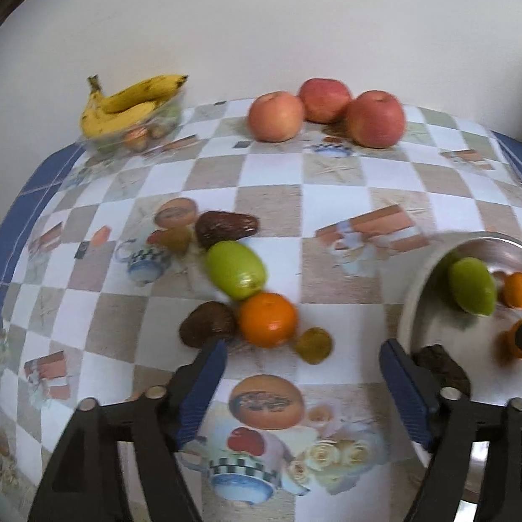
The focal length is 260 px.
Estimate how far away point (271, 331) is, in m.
0.16
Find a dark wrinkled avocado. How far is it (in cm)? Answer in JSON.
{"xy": [215, 226], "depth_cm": 19.8}
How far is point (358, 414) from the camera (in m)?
0.15
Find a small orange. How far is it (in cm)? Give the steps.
Pixel: (269, 319)
Edge pixels: (239, 317), (296, 323)
Apparent size = √((296 - 239)² + (323 - 317)²) = 57 px
True size ≈ 3.8 cm
Distance from the camera = focal length × true size / apparent size = 260 × 3.8 / 57 = 17.3 cm
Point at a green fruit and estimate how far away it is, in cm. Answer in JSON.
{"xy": [236, 270], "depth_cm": 17.5}
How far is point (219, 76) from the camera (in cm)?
33.4
